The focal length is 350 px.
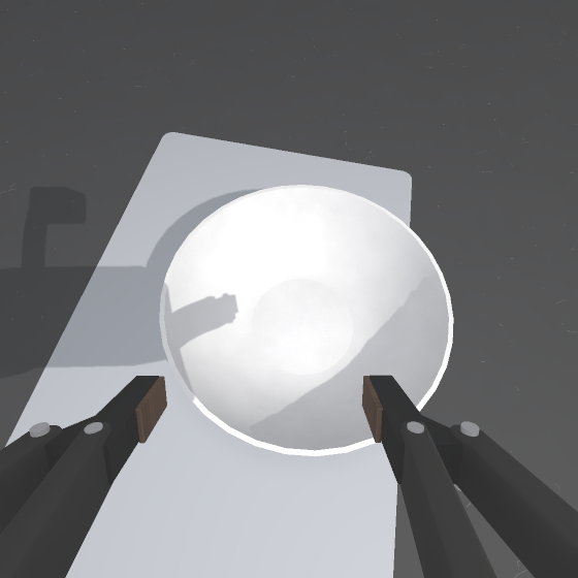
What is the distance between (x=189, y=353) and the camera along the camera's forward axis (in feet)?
0.754

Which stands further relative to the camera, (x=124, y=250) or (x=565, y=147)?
(x=565, y=147)

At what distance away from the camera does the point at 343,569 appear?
0.214m

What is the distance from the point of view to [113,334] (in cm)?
27.3

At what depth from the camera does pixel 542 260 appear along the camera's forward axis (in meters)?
0.319

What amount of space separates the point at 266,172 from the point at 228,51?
20.9 cm

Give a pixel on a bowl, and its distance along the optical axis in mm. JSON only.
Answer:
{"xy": [302, 317], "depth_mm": 281}

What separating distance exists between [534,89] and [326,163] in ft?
0.961

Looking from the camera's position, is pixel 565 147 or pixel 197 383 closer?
pixel 197 383

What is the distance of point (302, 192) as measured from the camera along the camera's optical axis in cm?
27.6

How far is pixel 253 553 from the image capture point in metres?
0.215

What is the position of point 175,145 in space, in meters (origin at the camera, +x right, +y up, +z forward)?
(-0.117, 0.149, 0.365)

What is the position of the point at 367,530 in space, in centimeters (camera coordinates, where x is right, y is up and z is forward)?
(5.0, -15.3, 22.3)

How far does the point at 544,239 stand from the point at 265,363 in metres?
0.284

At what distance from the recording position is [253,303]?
0.932ft

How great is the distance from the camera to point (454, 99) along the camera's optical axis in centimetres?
41.5

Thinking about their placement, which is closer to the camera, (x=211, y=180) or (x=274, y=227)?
(x=274, y=227)

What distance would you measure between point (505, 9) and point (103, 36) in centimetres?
55.7
